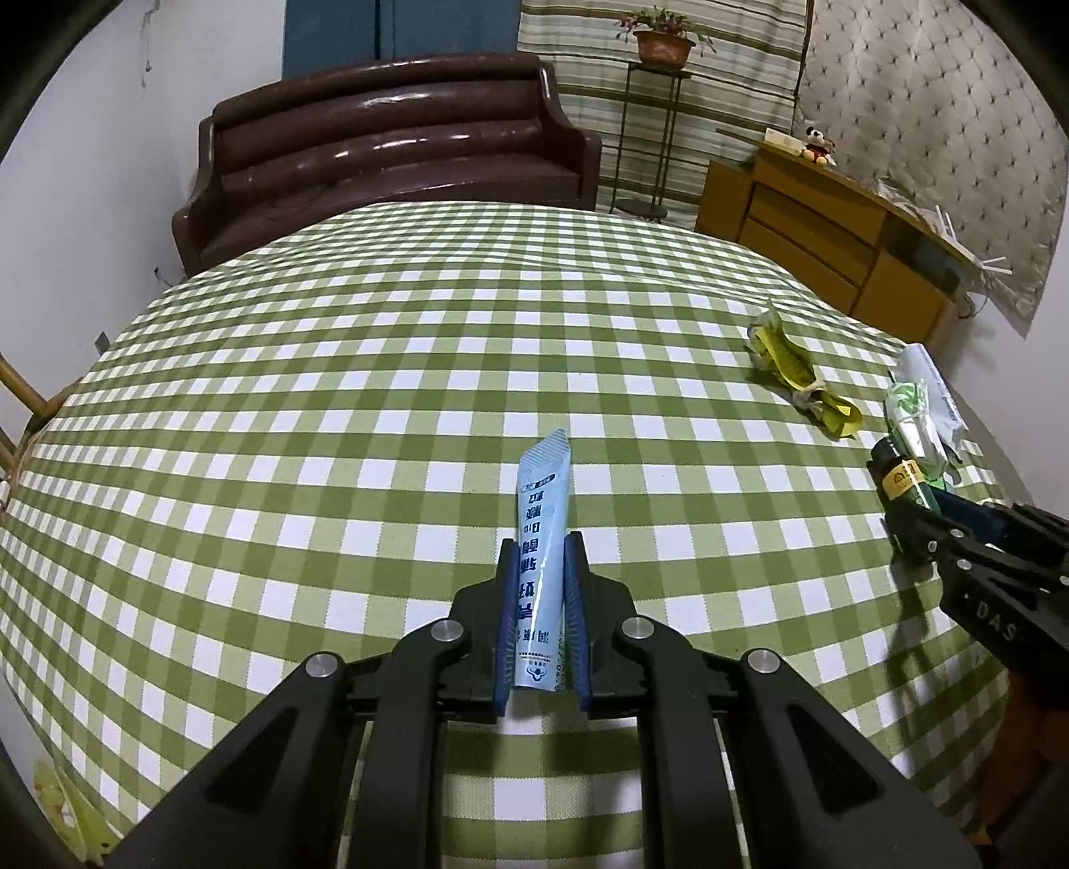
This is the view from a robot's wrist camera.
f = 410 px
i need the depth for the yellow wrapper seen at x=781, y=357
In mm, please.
I'd say 185 mm.
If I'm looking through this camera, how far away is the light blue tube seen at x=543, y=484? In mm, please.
128 mm from the camera.
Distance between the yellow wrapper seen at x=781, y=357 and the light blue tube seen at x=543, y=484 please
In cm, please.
Best guess: 14.9 cm.
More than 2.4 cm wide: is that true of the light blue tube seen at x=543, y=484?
no
